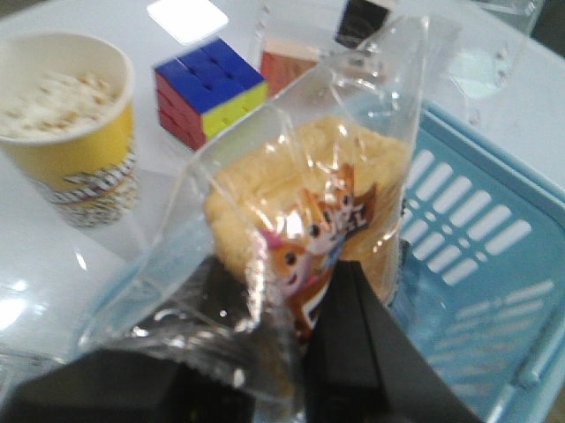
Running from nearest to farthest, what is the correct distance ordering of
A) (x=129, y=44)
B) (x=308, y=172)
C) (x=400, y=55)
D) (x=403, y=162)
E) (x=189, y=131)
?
(x=308, y=172), (x=403, y=162), (x=400, y=55), (x=189, y=131), (x=129, y=44)

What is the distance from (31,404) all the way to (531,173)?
35.0 cm

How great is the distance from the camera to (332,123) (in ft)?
0.414

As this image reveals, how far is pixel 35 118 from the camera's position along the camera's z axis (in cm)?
32.6

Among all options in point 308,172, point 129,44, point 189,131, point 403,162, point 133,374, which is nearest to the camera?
point 133,374

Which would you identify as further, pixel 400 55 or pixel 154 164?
pixel 154 164

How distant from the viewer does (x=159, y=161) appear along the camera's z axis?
512 millimetres

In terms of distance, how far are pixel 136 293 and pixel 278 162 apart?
1.82 inches

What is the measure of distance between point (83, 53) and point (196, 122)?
0.131 meters

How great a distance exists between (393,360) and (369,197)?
5.3cm

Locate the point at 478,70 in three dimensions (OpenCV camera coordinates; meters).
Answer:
(0.293, -0.182, 0.657)

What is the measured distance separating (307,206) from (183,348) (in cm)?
4.1

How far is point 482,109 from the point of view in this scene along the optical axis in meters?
0.613

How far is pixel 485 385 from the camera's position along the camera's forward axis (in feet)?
0.926

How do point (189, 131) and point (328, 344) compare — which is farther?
point (189, 131)

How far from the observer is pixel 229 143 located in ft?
0.399

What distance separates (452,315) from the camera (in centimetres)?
43.3

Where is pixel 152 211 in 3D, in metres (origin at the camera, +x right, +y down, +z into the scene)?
(-0.145, 0.021, 0.479)

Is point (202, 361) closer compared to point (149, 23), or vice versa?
point (202, 361)

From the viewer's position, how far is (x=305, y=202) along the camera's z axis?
101 mm

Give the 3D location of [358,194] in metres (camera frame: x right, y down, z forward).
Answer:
(0.021, 0.001, 0.120)

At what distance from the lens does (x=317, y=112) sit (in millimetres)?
137

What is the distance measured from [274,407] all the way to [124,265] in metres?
0.396
